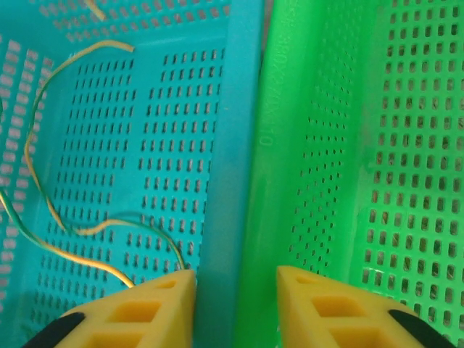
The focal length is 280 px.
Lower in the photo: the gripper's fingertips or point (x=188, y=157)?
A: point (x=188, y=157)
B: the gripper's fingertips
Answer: B
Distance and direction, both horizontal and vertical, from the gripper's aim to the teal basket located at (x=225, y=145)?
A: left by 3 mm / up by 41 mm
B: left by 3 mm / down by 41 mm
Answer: A
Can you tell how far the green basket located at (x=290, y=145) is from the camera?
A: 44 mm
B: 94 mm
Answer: B
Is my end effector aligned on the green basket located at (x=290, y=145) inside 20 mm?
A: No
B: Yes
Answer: A
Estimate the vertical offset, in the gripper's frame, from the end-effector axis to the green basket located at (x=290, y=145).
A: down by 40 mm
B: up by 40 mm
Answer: B
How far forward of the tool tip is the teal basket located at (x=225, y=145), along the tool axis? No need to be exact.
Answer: 19 mm.
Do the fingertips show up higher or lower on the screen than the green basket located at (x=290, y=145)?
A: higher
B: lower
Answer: B
